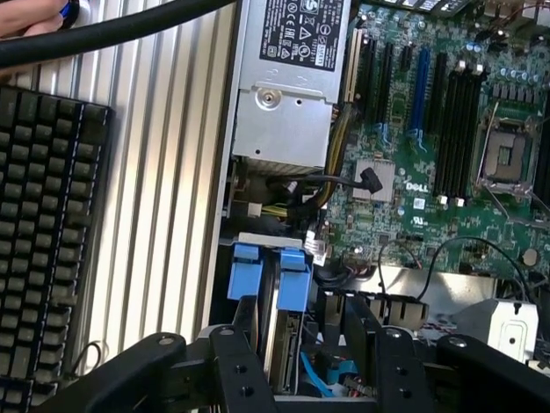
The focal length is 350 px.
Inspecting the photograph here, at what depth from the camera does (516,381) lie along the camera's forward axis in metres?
0.082

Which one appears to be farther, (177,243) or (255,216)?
(177,243)

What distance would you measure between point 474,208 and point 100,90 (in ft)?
1.460

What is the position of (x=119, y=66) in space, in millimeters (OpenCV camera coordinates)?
(-171, -154, 379)

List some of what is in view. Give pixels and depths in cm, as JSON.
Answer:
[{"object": "disk", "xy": [293, 288], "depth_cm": 24.1}]

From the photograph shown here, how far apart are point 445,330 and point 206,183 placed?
1.032 feet

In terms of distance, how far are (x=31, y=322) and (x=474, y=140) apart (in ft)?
1.701

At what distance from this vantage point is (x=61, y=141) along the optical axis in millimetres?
341

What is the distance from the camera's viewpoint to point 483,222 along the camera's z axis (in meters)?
0.404

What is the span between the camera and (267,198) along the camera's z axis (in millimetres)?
362

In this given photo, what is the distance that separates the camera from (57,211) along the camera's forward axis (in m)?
0.345

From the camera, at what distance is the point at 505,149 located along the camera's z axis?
40.1 centimetres

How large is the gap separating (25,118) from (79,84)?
0.065 meters

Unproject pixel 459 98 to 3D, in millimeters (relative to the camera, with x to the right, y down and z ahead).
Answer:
(211, -123, 392)

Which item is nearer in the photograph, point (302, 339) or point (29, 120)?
point (302, 339)

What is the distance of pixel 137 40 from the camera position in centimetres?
38.0

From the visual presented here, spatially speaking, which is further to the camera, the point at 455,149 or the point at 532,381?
the point at 455,149

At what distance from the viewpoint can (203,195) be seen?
1.288ft
